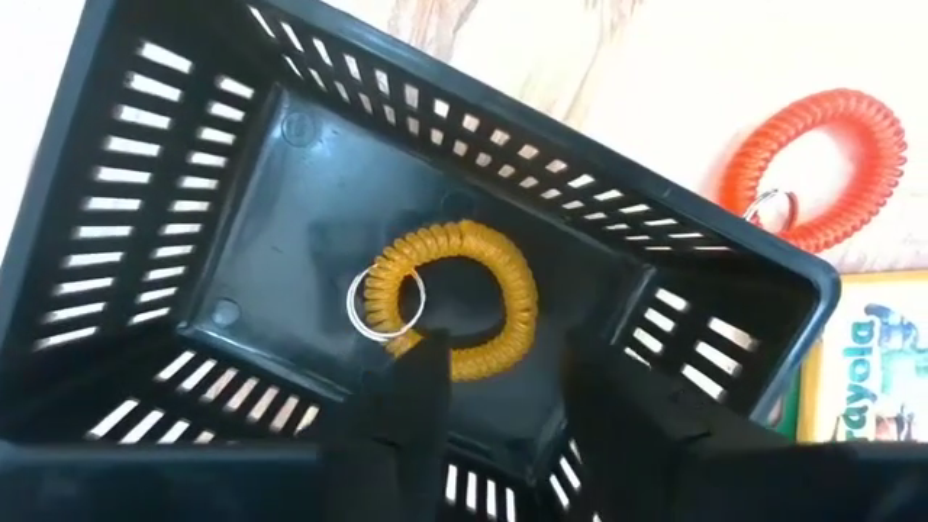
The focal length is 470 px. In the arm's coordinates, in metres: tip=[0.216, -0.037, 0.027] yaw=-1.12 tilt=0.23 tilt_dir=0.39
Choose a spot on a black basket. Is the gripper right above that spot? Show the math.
Black basket: at (176, 218)
Spot straight below the gripper: (497, 309)
Offset right in the image ≈ -0.089 m
Offset up in the image ≈ 0.031 m
Image right, in the arm's axes = (cos(yaw), sin(yaw)) = (cos(-1.12), sin(-1.12)) = (0.436, -0.900)
Image up, in the arm's axes = (-sin(yaw), cos(yaw)) = (0.900, 0.436)
Move = offset right × image right + offset up × image up = -0.089 × (0.436, -0.900) + 0.031 × (0.900, 0.436) = (-0.011, 0.094) m
New position = tip + move = (0.216, -0.037) + (-0.011, 0.094) = (0.205, 0.057) m
Length of the move = √((-0.011)² + 0.094²) = 0.095 m
Lined up (within 0.02 m)? 0.095 ≥ 0.02, so no
